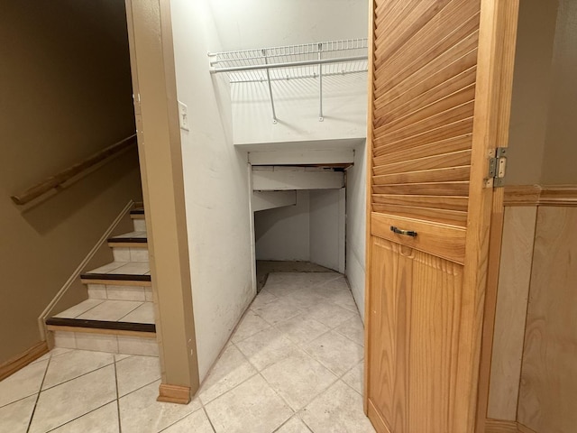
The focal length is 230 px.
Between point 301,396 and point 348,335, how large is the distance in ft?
2.03

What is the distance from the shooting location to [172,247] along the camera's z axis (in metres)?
1.06

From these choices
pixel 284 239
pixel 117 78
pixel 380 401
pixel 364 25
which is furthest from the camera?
pixel 284 239

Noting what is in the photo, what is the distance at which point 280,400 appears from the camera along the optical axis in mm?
1147

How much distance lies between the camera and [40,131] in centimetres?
152

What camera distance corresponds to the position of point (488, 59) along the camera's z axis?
19.2 inches

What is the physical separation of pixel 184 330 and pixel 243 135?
1.38 m

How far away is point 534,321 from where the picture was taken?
33.1 inches

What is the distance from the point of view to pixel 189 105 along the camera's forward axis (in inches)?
46.0

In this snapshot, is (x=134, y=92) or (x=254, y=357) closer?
(x=134, y=92)

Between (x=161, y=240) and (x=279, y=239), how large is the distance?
2.73 meters

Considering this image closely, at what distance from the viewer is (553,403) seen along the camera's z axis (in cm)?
83

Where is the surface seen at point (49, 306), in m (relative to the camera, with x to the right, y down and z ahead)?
(-1.57, 0.59, 1.53)

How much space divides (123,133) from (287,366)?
2.55 meters

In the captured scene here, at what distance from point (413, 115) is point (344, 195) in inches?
81.0

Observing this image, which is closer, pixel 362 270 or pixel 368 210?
pixel 368 210

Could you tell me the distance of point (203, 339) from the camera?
4.21 ft

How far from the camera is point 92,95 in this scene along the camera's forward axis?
1979 mm

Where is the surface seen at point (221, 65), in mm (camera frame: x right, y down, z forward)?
(-459, -1031, 1590)

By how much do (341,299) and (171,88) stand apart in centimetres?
209

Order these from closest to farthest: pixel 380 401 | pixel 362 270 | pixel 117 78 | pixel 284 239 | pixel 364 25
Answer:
pixel 380 401, pixel 364 25, pixel 362 270, pixel 117 78, pixel 284 239

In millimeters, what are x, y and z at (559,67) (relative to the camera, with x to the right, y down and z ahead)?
(884, -487, 760)

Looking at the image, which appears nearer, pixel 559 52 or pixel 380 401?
pixel 559 52
